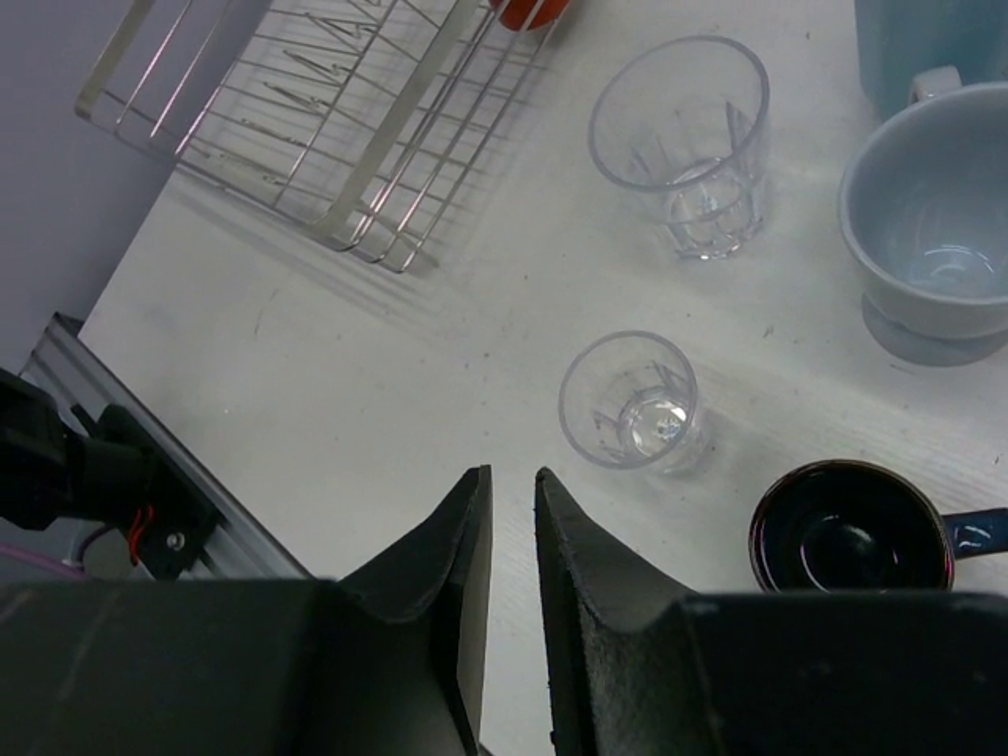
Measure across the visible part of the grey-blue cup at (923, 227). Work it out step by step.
Real span ≈ 10.3 cm
Edges: (923, 74), (923, 336)
Span in pixels = 336 - 74 = 262 px
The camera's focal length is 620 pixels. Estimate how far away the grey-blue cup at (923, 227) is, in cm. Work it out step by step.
Depth = focal length × real span / span in pixels = 620 × 10.3 / 262 = 24.4 cm
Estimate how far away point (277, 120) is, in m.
0.58
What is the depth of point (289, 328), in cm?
50.0
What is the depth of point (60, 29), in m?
0.58
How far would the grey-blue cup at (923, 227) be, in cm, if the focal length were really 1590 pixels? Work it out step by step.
Depth = focal length × real span / span in pixels = 1590 × 10.3 / 262 = 62.5 cm
